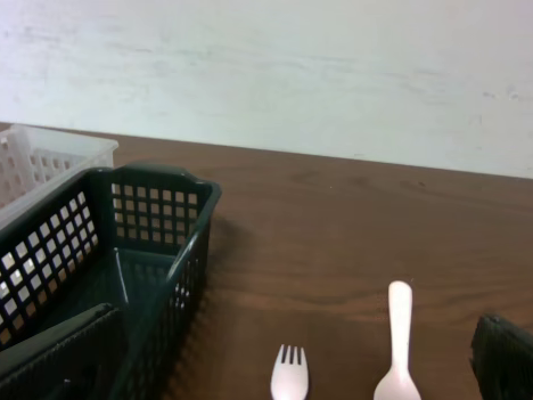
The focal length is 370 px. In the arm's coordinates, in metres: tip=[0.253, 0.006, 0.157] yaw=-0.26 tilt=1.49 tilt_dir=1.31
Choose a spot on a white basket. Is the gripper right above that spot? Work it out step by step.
White basket: pixel (1, 171)
Spot straight below the gripper: below the image
Error right in the image ≈ -0.292 m
Error up in the image ≈ 0.266 m
Image right, in the arm's axes = (cos(yaw), sin(yaw)) = (cos(-0.26), sin(-0.26)) = (0.966, -0.257)
Image up, in the arm's axes = (-sin(yaw), cos(yaw)) = (0.257, 0.966)
Move = error right * image right + error up * image up = -0.292 * (0.966, -0.257) + 0.266 * (0.257, 0.966) = (-0.214, 0.332) m
Goal = tip + move = (0.253, 0.006) + (-0.214, 0.332) = (0.039, 0.338) m
Distance to move = sqrt((-0.214)^2 + 0.332^2) = 0.395 m
Lined up (within 0.02 m)? 0.395 >= 0.02, so no
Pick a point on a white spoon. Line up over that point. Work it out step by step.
White spoon: pixel (394, 385)
Spot straight below the gripper: below the image
Error right in the image ≈ 0.078 m
Error up in the image ≈ 0.103 m
Image right, in the arm's axes = (cos(yaw), sin(yaw)) = (cos(-0.26), sin(-0.26)) = (0.966, -0.257)
Image up, in the arm's axes = (-sin(yaw), cos(yaw)) = (0.257, 0.966)
Move = error right * image right + error up * image up = 0.078 * (0.966, -0.257) + 0.103 * (0.257, 0.966) = (0.102, 0.079) m
Goal = tip + move = (0.253, 0.006) + (0.102, 0.079) = (0.355, 0.085) m
Distance to move = sqrt(0.102^2 + 0.079^2) = 0.129 m
Lined up before moving (within 0.02 m)? 0.129 >= 0.02, so no
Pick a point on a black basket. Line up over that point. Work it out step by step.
Black basket: pixel (106, 245)
Spot straight below the gripper: below the image
Error right in the image ≈ -0.178 m
Error up in the image ≈ 0.221 m
Image right, in the arm's axes = (cos(yaw), sin(yaw)) = (cos(-0.26), sin(-0.26)) = (0.966, -0.257)
Image up, in the arm's axes = (-sin(yaw), cos(yaw)) = (0.257, 0.966)
Move = error right * image right + error up * image up = -0.178 * (0.966, -0.257) + 0.221 * (0.257, 0.966) = (-0.115, 0.259) m
Goal = tip + move = (0.253, 0.006) + (-0.115, 0.259) = (0.138, 0.265) m
Distance to move = sqrt((-0.115)^2 + 0.259^2) = 0.283 m
Lined up before moving (within 0.02 m)? 0.283 >= 0.02, so no
